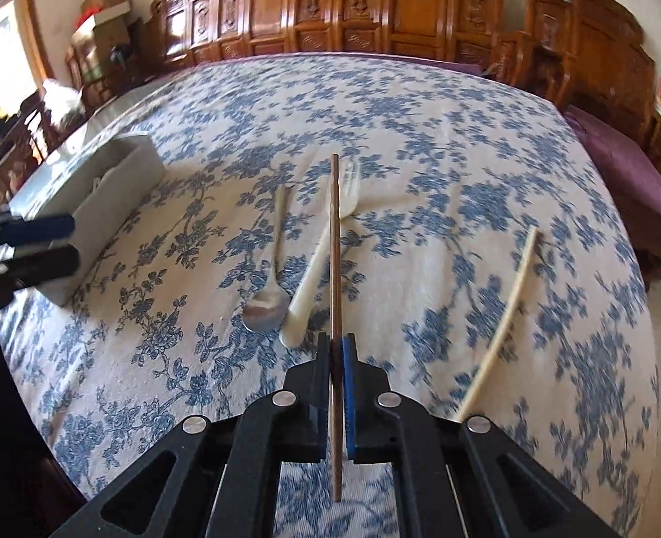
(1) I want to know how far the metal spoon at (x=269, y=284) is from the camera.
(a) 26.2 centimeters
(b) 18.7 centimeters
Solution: b
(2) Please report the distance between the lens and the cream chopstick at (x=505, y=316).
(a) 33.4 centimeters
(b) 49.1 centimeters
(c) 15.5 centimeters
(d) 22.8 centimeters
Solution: c
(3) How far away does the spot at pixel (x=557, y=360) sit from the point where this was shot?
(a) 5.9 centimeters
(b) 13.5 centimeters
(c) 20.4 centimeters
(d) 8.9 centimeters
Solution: b
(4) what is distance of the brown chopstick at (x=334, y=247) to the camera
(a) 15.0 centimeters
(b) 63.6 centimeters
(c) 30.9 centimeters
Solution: a
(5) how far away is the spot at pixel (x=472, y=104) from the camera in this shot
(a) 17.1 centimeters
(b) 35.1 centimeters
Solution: b
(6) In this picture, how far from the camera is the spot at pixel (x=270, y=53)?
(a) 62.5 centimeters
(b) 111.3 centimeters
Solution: b
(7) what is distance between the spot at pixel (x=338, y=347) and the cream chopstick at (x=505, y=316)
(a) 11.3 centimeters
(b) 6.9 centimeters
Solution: a
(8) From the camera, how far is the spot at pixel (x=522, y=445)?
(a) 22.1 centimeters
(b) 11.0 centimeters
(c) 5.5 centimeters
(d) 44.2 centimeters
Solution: b
